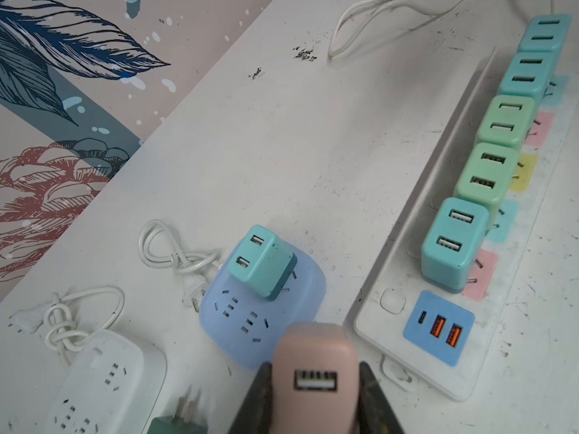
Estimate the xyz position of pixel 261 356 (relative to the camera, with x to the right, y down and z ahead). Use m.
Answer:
(-0.021, 0.100, 0.214)

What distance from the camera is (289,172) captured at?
33.8 centimetres

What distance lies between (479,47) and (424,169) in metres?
0.174

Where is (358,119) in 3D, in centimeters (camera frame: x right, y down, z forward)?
(8.7, -11.2, 33.1)

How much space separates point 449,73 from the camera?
0.304 meters

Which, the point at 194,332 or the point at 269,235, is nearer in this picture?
the point at 269,235

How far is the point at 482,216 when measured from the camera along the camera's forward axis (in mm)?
145

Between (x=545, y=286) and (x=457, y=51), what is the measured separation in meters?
0.273

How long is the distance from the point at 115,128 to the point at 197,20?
0.256 meters

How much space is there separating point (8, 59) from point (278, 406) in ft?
1.893

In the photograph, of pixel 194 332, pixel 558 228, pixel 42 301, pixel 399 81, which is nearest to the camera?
pixel 558 228

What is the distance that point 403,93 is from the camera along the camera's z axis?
1.051ft

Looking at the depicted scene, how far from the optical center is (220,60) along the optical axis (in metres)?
0.573

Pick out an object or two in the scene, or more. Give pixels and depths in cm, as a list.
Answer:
- white socket block (107,385): 26.2 cm
- blue USB panel (438,329): 16.8 cm
- pink plug (313,385): 7.7 cm
- blue socket block (262,331): 22.4 cm

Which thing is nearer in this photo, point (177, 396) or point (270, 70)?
point (177, 396)

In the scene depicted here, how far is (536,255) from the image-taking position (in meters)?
0.187

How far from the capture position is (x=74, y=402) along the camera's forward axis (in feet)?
0.881

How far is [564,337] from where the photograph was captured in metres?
0.160
